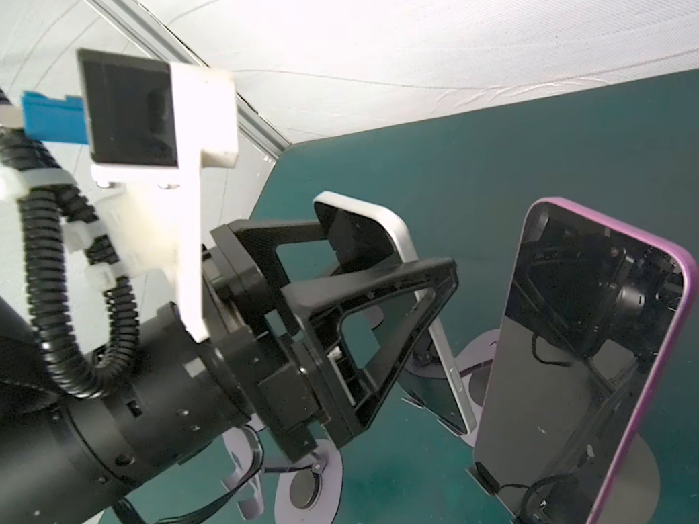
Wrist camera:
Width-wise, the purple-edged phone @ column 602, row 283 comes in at 7.0 centimetres.
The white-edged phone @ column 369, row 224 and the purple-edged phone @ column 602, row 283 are 9.7 centimetres apart.
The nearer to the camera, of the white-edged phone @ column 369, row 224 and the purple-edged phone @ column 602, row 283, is the purple-edged phone.
